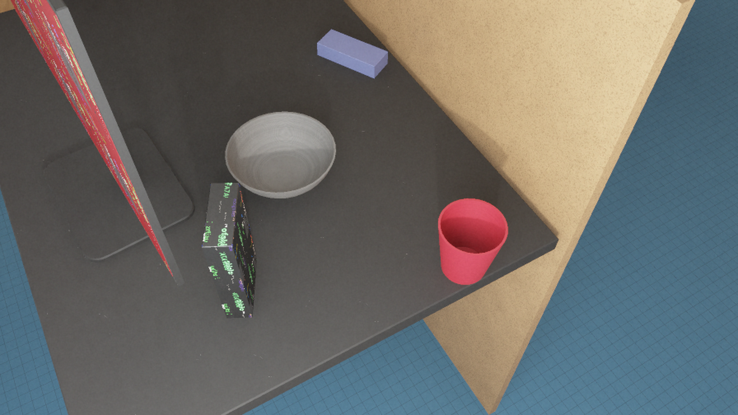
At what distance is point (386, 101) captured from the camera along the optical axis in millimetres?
1121

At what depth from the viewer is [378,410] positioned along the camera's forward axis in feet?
5.11

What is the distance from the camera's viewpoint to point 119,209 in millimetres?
962

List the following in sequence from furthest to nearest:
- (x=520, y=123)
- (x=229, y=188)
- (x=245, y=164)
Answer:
(x=245, y=164), (x=520, y=123), (x=229, y=188)

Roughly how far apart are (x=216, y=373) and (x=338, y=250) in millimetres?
240

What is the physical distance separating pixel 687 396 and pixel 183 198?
131.7 centimetres

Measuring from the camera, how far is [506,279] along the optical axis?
1185 mm

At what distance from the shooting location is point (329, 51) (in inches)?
45.96

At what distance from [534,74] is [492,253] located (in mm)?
251

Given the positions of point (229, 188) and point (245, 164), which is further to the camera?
point (245, 164)

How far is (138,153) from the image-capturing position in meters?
1.03

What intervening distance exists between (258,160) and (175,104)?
204mm

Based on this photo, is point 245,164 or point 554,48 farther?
point 245,164

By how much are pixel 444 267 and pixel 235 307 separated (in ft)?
0.95

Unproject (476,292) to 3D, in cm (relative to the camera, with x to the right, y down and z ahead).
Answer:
(22.1, 17.6, 133.0)

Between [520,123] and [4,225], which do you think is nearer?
[520,123]

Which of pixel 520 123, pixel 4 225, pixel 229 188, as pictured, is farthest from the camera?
pixel 4 225

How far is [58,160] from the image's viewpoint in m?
1.02

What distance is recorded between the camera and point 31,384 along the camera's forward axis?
158.5 centimetres

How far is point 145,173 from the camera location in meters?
1.00

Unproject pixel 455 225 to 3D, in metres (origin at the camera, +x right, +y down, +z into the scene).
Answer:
(0.120, 0.025, 0.900)

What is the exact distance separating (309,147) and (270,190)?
9.8 centimetres

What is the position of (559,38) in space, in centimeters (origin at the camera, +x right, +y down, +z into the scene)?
(23.6, -20.9, 79.9)
